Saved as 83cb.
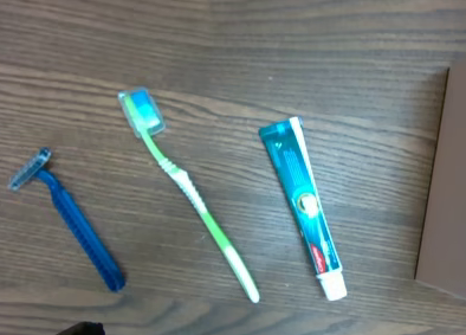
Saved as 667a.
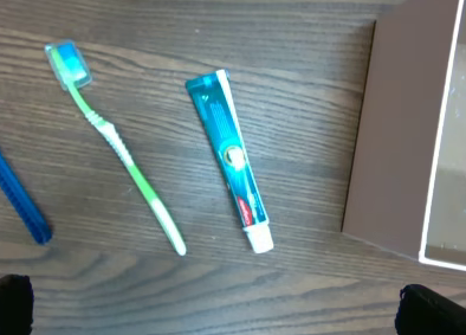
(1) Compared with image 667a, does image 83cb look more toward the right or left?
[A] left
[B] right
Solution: A
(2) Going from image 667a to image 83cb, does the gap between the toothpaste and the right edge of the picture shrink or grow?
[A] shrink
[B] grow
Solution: A
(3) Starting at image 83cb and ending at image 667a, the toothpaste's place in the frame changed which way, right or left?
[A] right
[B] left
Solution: B
